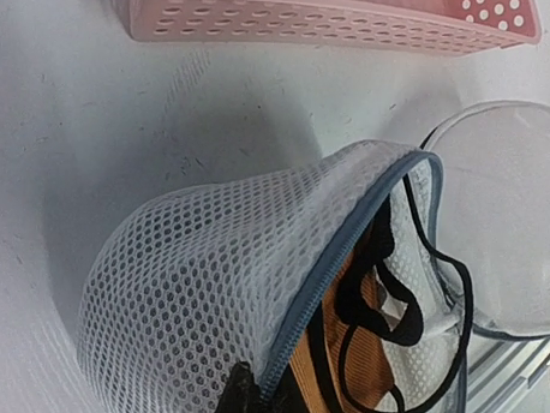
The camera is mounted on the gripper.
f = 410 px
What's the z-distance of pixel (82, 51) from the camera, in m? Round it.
about 0.20 meters
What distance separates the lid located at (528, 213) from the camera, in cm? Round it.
about 21 centimeters
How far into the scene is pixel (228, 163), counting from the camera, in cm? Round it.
about 24 centimeters
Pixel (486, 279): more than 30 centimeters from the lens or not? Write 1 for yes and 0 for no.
0
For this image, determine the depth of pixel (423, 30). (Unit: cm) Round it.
about 23 centimeters
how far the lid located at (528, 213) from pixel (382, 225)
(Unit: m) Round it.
about 0.11 meters
